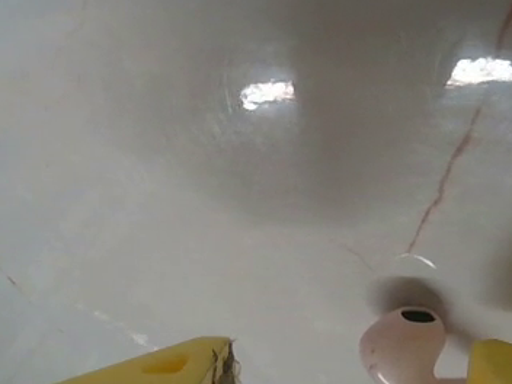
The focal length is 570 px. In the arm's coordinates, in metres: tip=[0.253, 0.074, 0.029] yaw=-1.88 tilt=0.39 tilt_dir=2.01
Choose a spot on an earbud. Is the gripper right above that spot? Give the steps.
Earbud: pixel (399, 349)
Going straight down, the gripper lands at: (377, 286)
Gap right in the image: about 0.007 m
Gap up in the image: about -0.004 m
Image right, in the arm's axes = (cos(yaw), sin(yaw)) = (cos(-1.88), sin(-1.88)) = (-0.304, -0.953)
Image up, in the arm's axes = (-sin(yaw), cos(yaw)) = (0.953, -0.304)
Move = gap right * image right + gap up * image up = 0.007 * (-0.304, -0.953) + (-0.004) * (0.953, -0.304) = (-0.006, -0.005) m
Goal = tip + move = (0.253, 0.074) + (-0.006, -0.005) = (0.247, 0.069) m
Length of the move = sqrt((-0.006)^2 + (-0.005)^2) = 0.008 m
Lined up (within 0.02 m)? 0.008 < 0.02, so yes
